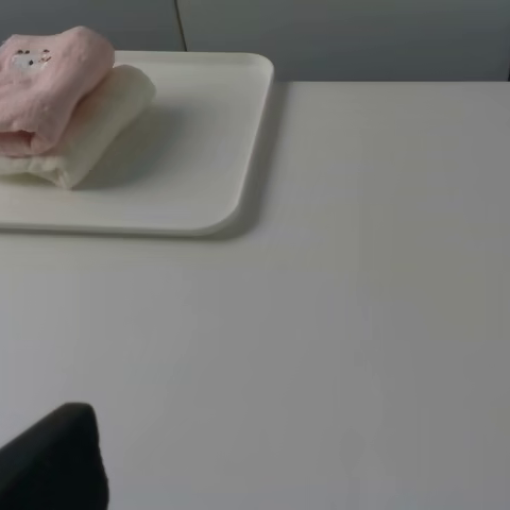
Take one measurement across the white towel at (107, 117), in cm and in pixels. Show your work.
True size ≈ 13.5 cm
Edges: (27, 172), (153, 86)
Size in the image = √((153 − 27)² + (172 − 86)²) = 153 px
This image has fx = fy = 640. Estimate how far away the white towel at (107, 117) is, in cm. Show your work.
Distance from the camera = focal length × true size / size in the image = 640 × 13.5 / 153 = 56.5 cm
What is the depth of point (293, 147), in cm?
57.8
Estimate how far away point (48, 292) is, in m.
0.47
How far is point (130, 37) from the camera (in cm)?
71.9
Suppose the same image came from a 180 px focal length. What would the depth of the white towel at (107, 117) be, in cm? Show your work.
Distance from the camera = focal length × true size / size in the image = 180 × 13.5 / 153 = 15.9 cm
